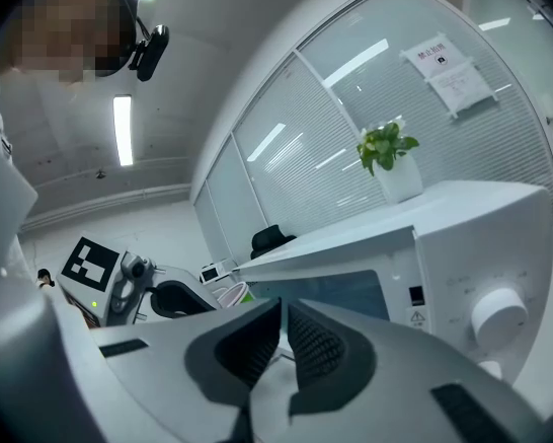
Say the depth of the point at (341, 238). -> 0.5 ft
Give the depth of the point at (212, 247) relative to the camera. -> 9.3 ft
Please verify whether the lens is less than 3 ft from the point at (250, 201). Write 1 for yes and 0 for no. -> 0
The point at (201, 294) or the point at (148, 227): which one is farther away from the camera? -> the point at (148, 227)
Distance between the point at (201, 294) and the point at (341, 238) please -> 0.6 ft
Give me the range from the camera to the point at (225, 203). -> 6.6 ft
